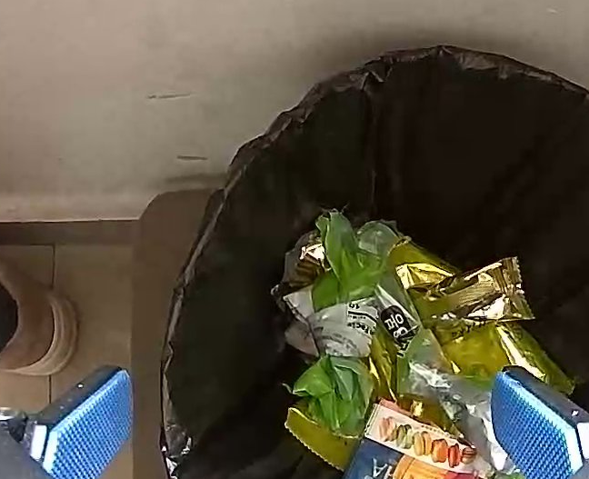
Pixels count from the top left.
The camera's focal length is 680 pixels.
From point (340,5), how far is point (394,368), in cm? 20.2 centimetres
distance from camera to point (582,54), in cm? 34.8 centimetres
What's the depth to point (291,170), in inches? 12.7 inches
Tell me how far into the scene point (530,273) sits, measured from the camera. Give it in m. 0.376 metres
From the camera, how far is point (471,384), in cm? 35.9 centimetres
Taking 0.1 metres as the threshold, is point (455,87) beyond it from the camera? yes
